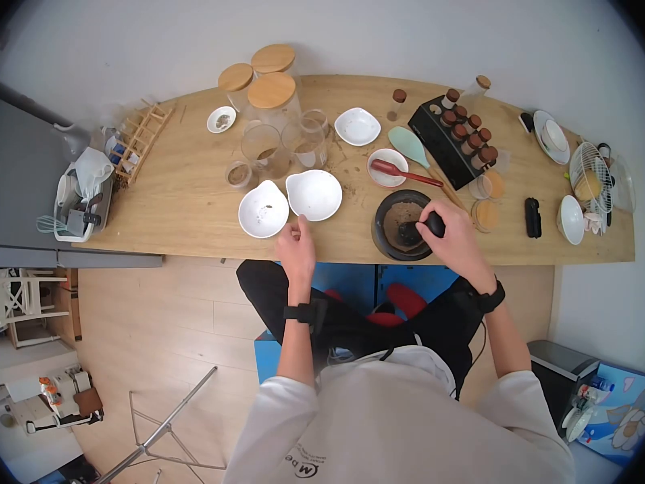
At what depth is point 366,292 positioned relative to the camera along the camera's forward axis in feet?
3.420

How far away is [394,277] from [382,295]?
0.313ft

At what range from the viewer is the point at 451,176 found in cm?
51.3

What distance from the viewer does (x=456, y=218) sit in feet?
1.097

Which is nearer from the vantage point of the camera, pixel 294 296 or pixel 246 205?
pixel 294 296

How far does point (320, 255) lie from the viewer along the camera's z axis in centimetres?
54.7

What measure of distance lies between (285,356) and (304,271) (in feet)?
0.503

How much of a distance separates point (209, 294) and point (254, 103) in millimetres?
1154

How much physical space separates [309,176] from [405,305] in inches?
21.73

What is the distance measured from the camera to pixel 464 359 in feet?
1.656

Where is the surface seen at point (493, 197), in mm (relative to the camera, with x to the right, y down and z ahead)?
(426, -111, 501)

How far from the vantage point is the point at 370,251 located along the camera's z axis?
1.774ft

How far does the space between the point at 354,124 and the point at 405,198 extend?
23.6cm

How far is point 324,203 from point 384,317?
14.15 inches

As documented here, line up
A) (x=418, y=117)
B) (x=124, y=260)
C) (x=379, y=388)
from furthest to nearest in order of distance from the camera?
(x=124, y=260)
(x=418, y=117)
(x=379, y=388)

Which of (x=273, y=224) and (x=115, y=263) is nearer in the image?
(x=273, y=224)

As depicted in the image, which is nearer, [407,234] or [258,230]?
[407,234]

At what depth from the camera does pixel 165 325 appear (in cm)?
131.4

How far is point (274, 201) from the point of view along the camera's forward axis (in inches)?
21.39

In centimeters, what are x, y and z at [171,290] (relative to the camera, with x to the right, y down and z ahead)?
(-93.7, 29.8, 131.2)

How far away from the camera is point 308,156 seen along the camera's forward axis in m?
0.481

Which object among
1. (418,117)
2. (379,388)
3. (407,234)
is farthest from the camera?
(418,117)

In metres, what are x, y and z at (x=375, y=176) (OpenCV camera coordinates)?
(0.117, -0.145, 0.528)
